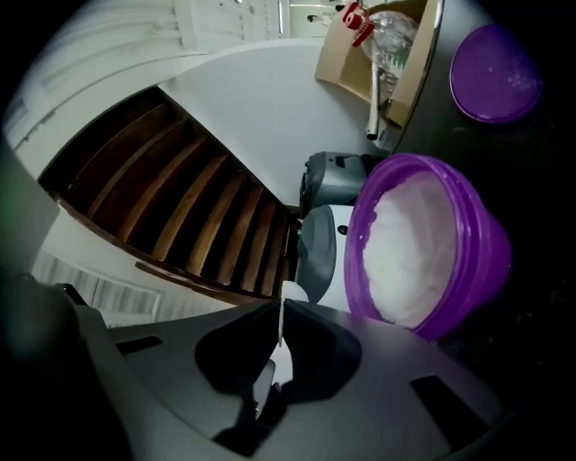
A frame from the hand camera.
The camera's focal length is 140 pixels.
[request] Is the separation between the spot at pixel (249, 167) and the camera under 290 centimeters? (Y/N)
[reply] Y.
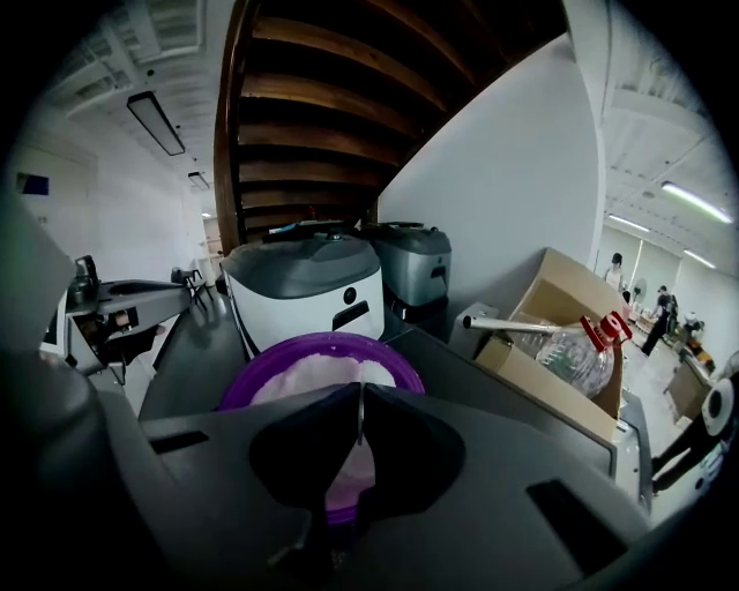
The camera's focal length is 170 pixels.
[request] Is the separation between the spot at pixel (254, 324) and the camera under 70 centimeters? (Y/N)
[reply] Y.
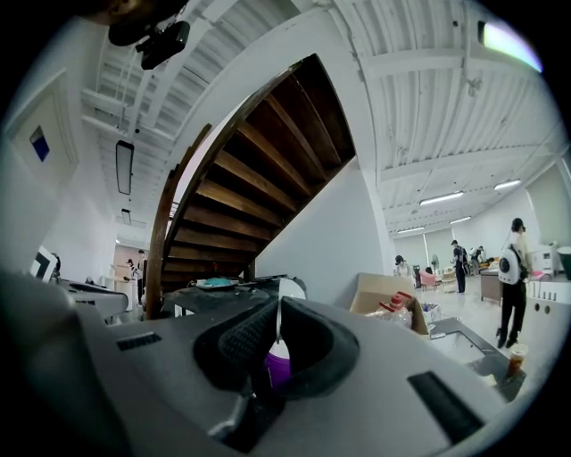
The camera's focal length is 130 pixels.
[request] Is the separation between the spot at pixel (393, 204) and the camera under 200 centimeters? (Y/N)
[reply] N.
